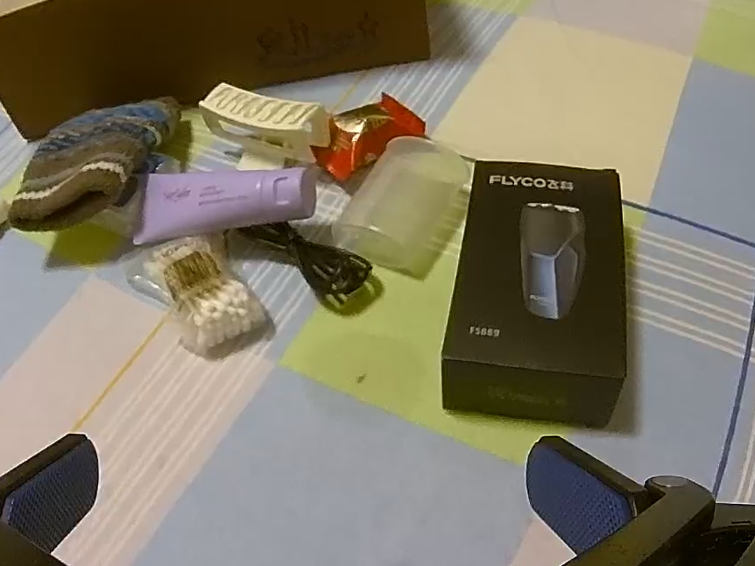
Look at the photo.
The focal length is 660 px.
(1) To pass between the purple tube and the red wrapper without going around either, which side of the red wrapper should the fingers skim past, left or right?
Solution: left
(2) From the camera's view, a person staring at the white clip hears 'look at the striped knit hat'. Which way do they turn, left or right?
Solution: left
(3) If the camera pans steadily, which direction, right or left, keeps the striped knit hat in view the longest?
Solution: left
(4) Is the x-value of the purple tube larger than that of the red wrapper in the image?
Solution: no
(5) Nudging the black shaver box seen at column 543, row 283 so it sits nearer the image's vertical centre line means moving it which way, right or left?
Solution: left
